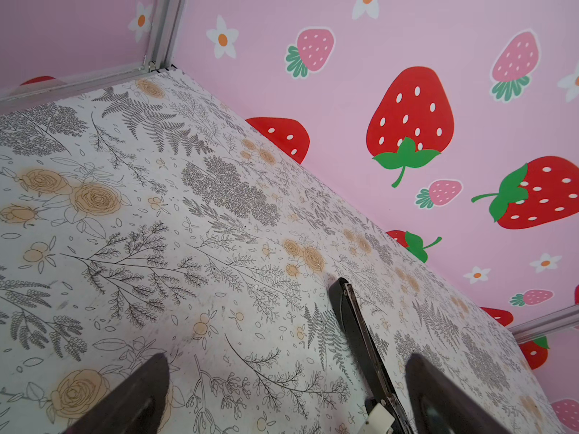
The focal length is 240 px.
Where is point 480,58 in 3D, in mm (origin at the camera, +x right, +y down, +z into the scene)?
(336, -260, 441)

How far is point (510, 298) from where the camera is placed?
0.70m

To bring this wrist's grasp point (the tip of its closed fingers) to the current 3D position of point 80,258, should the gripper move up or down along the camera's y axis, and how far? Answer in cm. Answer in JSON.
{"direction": "up", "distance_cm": 2.2}

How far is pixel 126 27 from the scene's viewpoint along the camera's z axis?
1.342 feet

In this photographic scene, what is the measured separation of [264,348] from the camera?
24.8cm

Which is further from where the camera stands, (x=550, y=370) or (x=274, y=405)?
(x=550, y=370)

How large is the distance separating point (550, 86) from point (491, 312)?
0.60 metres

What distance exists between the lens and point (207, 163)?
0.37m

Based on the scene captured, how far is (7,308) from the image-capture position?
161mm

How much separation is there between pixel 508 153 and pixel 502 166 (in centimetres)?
2.5

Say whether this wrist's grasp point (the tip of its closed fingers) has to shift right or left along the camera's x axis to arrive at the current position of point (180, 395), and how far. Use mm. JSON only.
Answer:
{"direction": "left", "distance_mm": 85}

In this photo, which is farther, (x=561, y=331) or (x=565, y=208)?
(x=561, y=331)

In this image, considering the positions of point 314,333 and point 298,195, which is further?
point 298,195

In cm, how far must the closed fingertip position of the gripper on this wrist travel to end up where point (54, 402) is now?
16.7

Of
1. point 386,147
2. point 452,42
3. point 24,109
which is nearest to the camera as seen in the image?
point 24,109

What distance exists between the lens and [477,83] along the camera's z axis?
45.9cm

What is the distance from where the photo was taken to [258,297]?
0.28m

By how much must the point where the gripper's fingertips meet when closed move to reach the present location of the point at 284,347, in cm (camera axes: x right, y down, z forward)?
(-0.4, 8.0, 17.1)

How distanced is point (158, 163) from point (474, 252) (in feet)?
2.48

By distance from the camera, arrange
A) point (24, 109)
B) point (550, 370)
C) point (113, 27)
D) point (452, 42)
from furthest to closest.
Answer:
point (550, 370) → point (452, 42) → point (113, 27) → point (24, 109)

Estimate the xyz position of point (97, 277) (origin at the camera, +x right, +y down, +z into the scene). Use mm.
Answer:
(-162, 48, 202)

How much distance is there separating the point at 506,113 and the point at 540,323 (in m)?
0.64

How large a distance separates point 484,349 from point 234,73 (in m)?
0.80

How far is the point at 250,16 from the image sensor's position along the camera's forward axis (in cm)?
46.1

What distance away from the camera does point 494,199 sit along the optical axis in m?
0.56

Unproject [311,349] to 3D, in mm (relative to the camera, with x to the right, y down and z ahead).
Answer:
(25, 147, 280)

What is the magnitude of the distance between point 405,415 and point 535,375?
745mm
